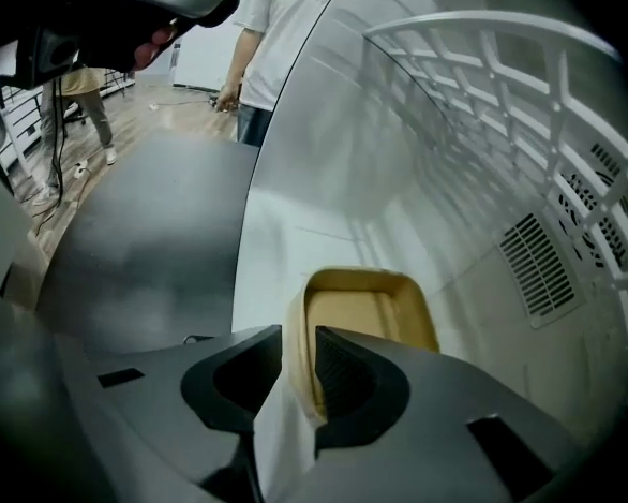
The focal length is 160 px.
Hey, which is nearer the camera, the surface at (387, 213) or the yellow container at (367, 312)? yellow container at (367, 312)
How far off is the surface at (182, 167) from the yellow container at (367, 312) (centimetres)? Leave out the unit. 37.5
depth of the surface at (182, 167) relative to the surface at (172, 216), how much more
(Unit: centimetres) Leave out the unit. 4.5
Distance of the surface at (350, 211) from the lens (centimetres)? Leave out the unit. 25.2
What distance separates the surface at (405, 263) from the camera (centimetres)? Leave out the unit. 21.5
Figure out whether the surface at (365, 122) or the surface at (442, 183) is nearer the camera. surface at (365, 122)
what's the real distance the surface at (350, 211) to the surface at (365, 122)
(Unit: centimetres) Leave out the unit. 13.4
